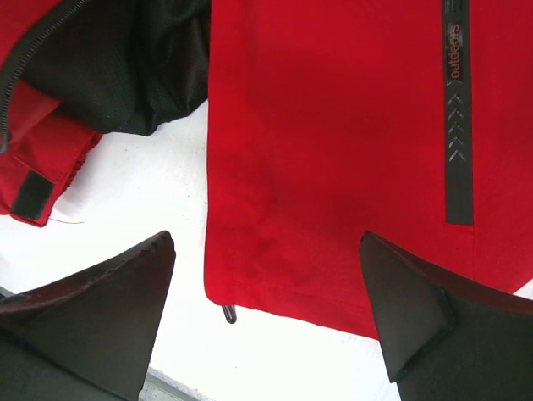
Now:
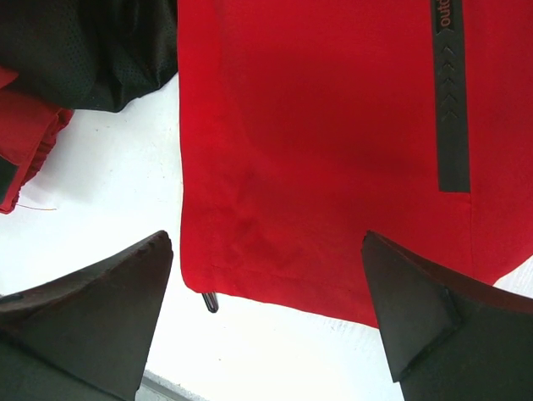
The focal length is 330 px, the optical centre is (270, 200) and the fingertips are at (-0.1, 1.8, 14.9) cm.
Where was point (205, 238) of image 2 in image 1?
[227, 255]
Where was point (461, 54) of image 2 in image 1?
[469, 103]
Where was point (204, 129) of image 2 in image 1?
[229, 153]
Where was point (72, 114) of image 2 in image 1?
[102, 135]
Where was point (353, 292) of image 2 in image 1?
[363, 309]
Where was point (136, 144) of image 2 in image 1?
[163, 165]
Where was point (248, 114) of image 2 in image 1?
[272, 143]
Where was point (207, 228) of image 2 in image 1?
[229, 246]
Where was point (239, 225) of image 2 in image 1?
[260, 245]
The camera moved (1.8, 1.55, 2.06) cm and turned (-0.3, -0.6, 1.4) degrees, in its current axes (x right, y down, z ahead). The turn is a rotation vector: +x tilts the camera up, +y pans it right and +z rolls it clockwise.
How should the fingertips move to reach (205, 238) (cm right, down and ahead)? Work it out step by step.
Match in image 1: (227, 255)
Lens distortion: small
Corrected for the turn = (227, 255) rotated by (0.3, 0.6, -1.4) degrees = (232, 254)
Parallax in x = 232 − 205 = 27 px
Pixels from centre = 232 − 270 = -38 px
Depth = (focal length × move right − pixels from centre × move ahead) / parallax = (330 × 1.8 − (-38) × 2.06) / 27 = (594 − (-78.28)) / 27 = 672.28 / 27 = 24.9 cm
Right of the camera = (x − centre x) × depth / focal length = (205 − 270) × 24.9 / 330 = -4.9 cm
Down from the camera = (y − centre y) × depth / focal length = (238 − 200) × 24.9 / 330 = 2.9 cm
From the fingertips = (right, down, depth) − fingertips = (-4.9, 2.9, 24.9) − (-0.1, 1.8, 14.9) = (-4.8, 1.1, 10.0) cm
Between the fingers? no
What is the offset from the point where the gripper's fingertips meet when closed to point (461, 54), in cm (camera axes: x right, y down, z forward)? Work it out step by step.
Match in image 1: (469, 103)
Lens distortion: small
Corrected for the turn = (469, 103) rotated by (0.3, 0.6, -1.4) degrees = (472, 96)
Parallax in y = 96 − 54 = 42 px
Pixels from centre = 96 − 200 = -104 px
Depth = (focal length × move down − pixels from centre × move ahead) / parallax = (330 × 1.55 − (-104) × 2.06) / 42 = (511.5 − (-214.24)) / 42 = 725.74 / 42 = 17.3 cm
Right of the camera ≈ 10.2 cm
Down from the camera ≈ -7.7 cm
From the fingertips = (right, down, depth) − fingertips = (10.2, -7.7, 17.3) − (-0.1, 1.8, 14.9) = (10.3, -9.5, 2.4) cm
Between the fingers? no
